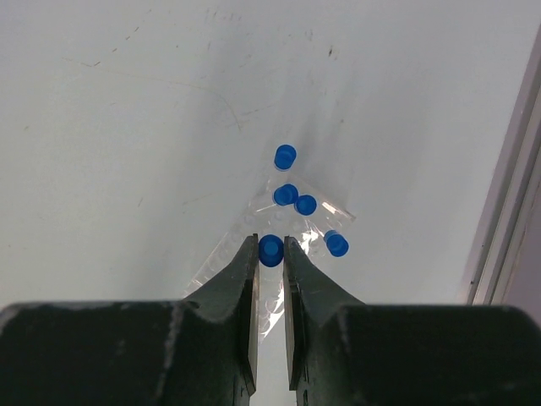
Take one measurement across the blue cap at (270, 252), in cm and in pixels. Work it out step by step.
Actual span ≈ 1.4 cm
Endpoints: (270, 234), (270, 266)
Span in pixels = 266 − 234 = 32 px
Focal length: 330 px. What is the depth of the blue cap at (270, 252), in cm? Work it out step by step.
Distance from the camera = focal length × actual span ÷ span in pixels = 330 × 1.4 ÷ 32 = 14.4 cm
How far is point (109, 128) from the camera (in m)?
0.29
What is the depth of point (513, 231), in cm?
31.9
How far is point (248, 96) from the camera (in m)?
0.29
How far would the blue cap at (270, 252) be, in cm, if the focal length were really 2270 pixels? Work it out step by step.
Distance from the camera = focal length × actual span ÷ span in pixels = 2270 × 1.4 ÷ 32 = 99.3 cm
